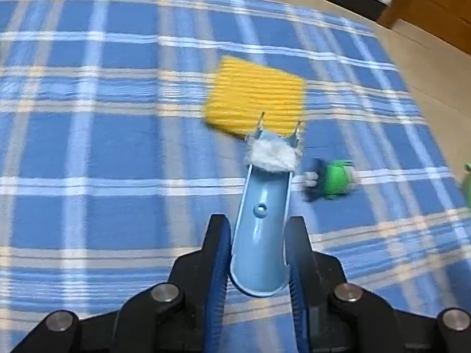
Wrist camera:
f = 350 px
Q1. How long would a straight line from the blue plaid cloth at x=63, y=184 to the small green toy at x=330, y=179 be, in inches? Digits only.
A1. 7.1

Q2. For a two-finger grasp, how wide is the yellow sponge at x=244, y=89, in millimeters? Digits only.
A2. 75

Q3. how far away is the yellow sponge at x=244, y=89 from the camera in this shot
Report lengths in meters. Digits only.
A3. 0.278

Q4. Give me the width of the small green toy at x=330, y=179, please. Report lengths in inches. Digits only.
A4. 1.1

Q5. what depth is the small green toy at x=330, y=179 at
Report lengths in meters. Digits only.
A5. 0.247

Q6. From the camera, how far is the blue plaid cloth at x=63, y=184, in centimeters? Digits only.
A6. 19.6

